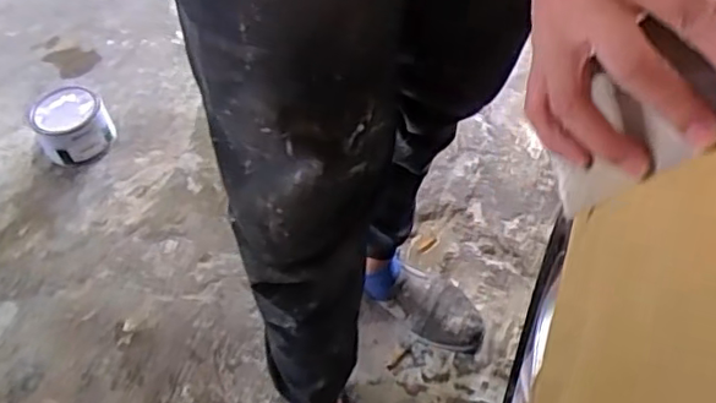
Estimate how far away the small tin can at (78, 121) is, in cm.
135.9
